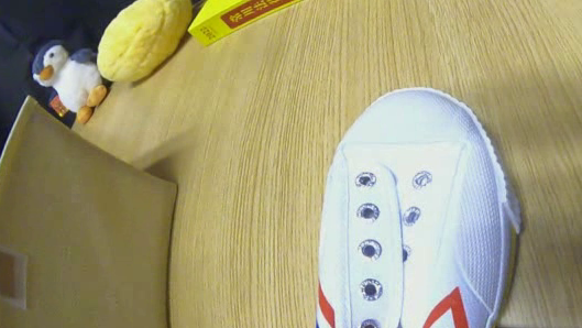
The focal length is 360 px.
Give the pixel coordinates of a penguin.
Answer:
(69, 80)

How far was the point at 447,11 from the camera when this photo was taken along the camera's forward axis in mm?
254

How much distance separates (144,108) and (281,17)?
0.230 metres

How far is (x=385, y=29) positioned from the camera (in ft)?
0.917

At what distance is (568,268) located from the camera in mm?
119

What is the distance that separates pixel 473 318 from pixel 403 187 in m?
0.067

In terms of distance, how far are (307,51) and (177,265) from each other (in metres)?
0.235

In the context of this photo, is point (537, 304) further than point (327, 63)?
No

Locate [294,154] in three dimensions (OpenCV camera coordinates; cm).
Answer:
(0.2, -0.7, 25.6)

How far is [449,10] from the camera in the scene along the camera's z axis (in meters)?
0.253

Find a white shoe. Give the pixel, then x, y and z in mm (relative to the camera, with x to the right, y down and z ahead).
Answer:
(414,229), at (49, 30, 137)

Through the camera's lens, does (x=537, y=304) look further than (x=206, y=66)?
No

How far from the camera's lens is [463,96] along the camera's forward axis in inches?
7.88

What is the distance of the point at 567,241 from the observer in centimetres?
12.5

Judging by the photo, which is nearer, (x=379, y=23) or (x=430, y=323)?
(x=430, y=323)

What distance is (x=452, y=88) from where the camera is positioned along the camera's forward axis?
0.208 m

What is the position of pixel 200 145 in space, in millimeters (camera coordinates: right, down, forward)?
(-87, -20, 333)

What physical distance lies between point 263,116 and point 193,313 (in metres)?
0.182

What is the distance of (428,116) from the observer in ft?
0.491
